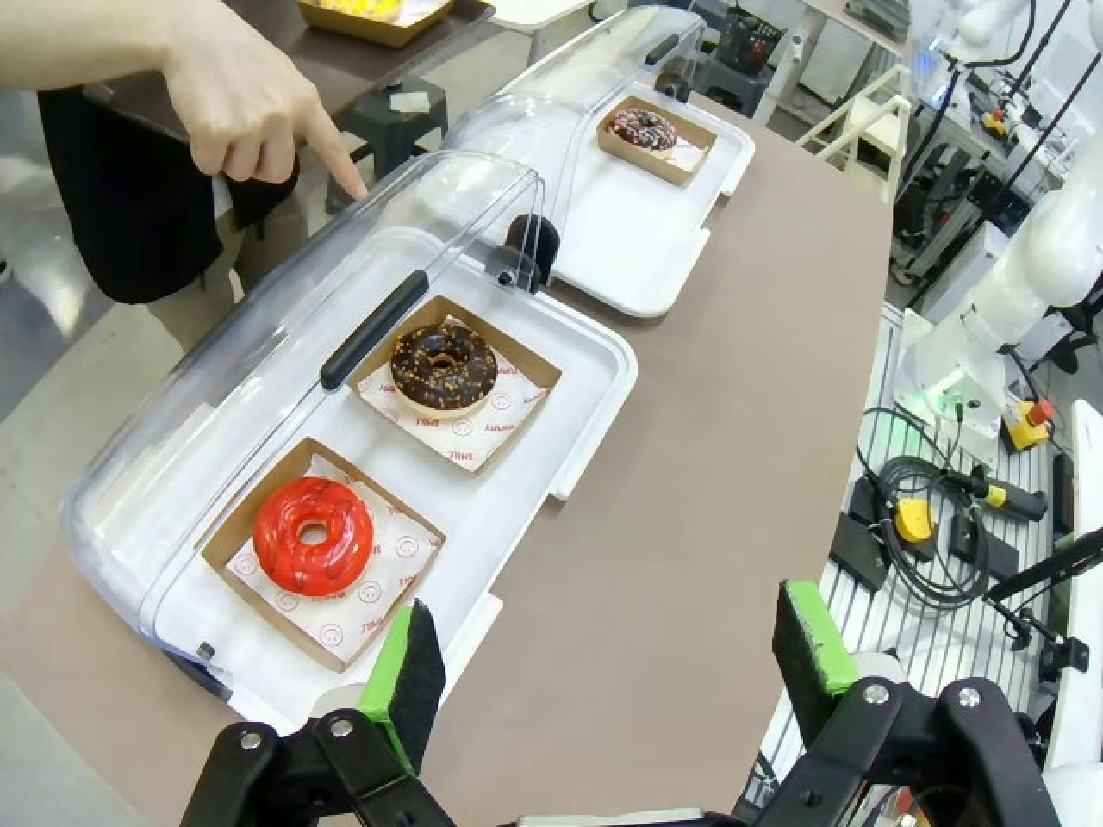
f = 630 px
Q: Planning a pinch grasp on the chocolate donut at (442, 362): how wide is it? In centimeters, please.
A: 8.9
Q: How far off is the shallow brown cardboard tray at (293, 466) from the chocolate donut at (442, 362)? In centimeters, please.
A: 15.3
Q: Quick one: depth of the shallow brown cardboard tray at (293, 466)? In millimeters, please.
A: 470
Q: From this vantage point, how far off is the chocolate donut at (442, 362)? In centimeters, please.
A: 52.9
